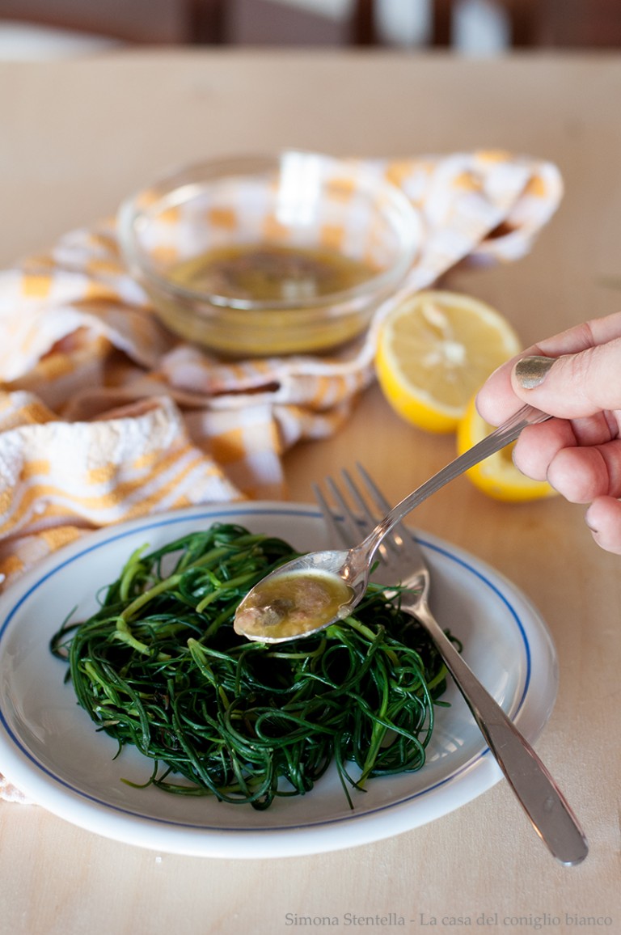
Q1. Tell me the distance from the viewpoint to the metal spoon.
A1. around 55.1 cm

Q2. hey which is further back, the glass bowl at column 269, row 251 or the cooked green vegetable
A2. the glass bowl

Q3. Can you estimate how far the spot at pixel column 546, row 247 is from the metal fork at column 466, row 681?
A3. around 36.0 cm

Q4. How do the metal fork and the lemon half at column 440, row 355 compare, which is closer to the camera?
A4. the metal fork

Q5. What's the additional depth of the spot at pixel column 546, row 247 compared with the spot at pixel column 528, row 624?
A5. around 26.5 cm

Q6. Estimate the camera's range to the spot at pixel column 57, row 705.
A6. around 53.8 cm

